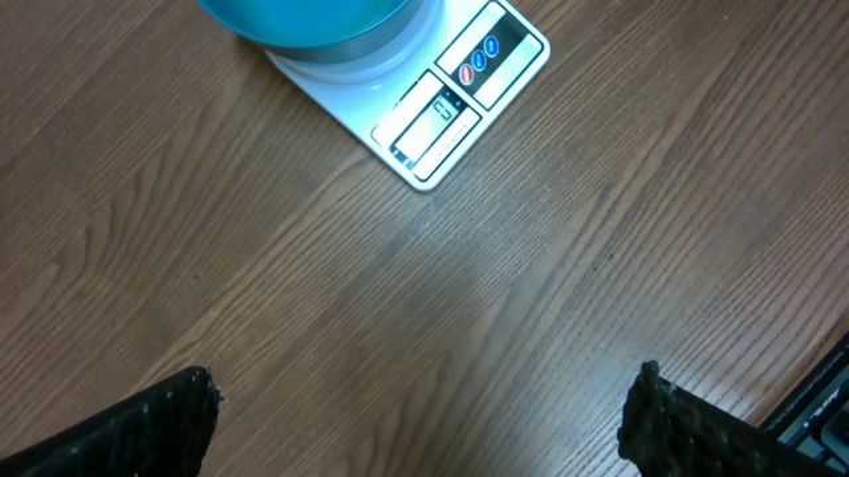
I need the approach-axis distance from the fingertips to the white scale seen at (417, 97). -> About 26.8 centimetres
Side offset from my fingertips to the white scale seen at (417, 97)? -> 0.6 centimetres left
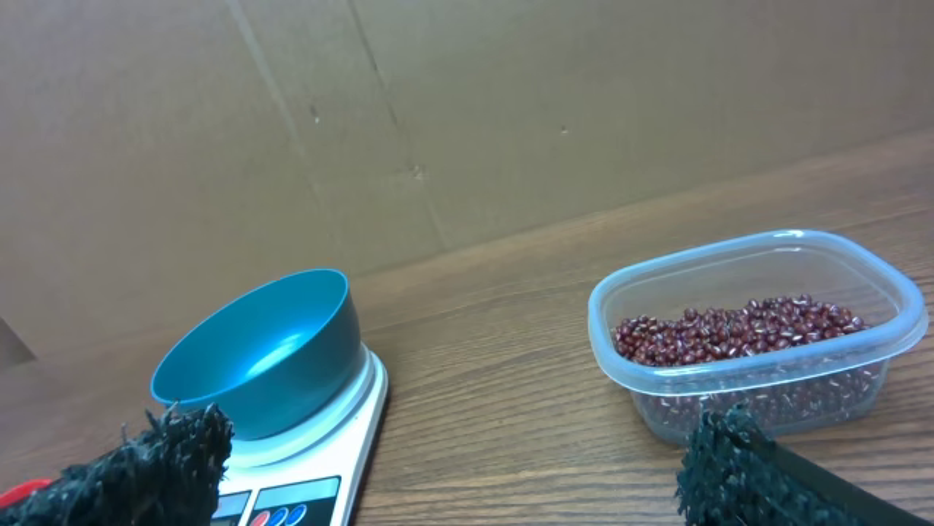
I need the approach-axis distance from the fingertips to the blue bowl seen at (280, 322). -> About 32.1 centimetres
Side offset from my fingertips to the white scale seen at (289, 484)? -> 12.4 centimetres left
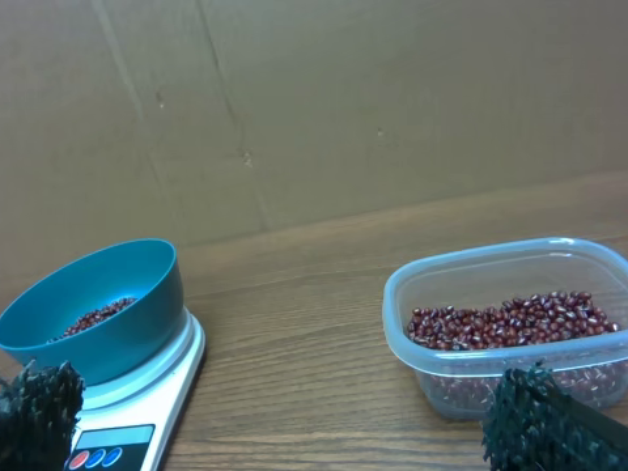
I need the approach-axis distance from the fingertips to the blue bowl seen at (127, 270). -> About 33.4 centimetres
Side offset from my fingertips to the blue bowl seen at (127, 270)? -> 18.2 centimetres left
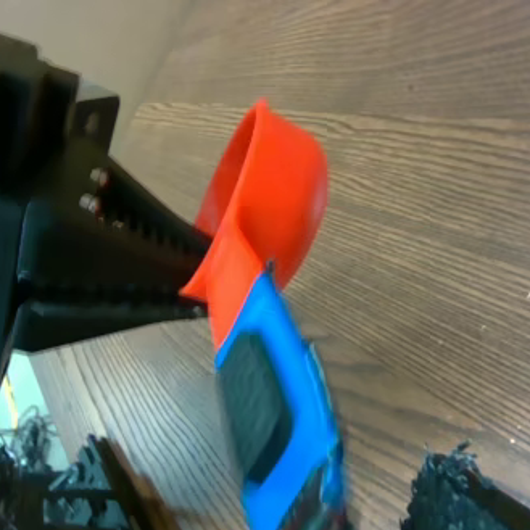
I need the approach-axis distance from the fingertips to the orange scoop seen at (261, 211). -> About 6.3 centimetres
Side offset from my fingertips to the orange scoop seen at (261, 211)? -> 1.1 centimetres right
